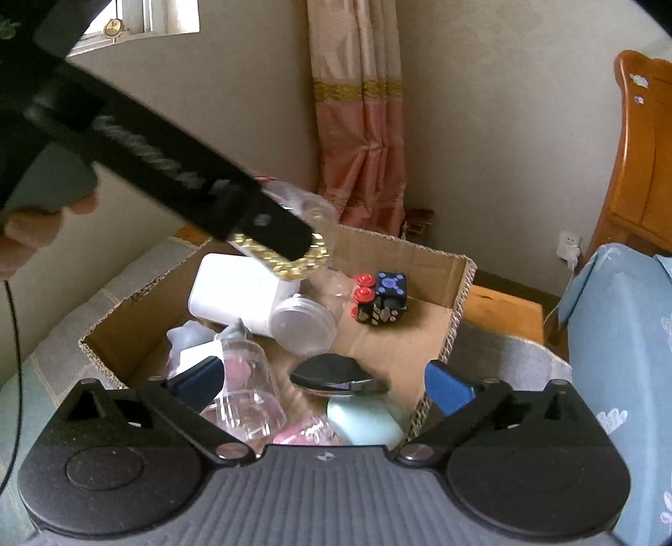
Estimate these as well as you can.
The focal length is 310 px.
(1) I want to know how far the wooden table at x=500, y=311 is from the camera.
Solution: 31.0 cm
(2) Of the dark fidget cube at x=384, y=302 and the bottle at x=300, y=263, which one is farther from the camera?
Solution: The dark fidget cube
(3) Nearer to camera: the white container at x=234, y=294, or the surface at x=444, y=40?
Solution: The white container at x=234, y=294
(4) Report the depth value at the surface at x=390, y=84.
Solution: 68.9 cm
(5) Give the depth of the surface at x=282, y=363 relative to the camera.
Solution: 25.2 cm
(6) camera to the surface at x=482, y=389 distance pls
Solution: 8.9 cm
